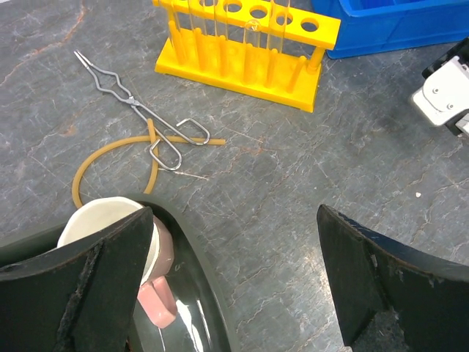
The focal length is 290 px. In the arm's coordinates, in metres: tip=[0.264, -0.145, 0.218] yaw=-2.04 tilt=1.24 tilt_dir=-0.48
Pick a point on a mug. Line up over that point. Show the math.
Mug: pixel (103, 215)
Going straight down, the gripper lands at: (234, 253)
Gap right in the image ≈ -0.111 m
Gap up in the image ≈ 0.020 m
Image right, in the arm's axes = (cos(yaw), sin(yaw)) = (cos(-2.04), sin(-2.04)) = (-0.452, -0.892)
Image up, in the arm's axes = (-sin(yaw), cos(yaw)) = (0.892, -0.452)
Move = gap right * image right + gap up * image up = -0.111 * (-0.452, -0.892) + 0.020 * (0.892, -0.452) = (0.068, 0.090) m
Goal = tip + move = (0.264, -0.145) + (0.068, 0.090) = (0.332, -0.055) m
Distance to move = sqrt(0.068^2 + 0.090^2) = 0.113 m
Lined up before the move (within 0.02 m)? 0.113 >= 0.02, so no
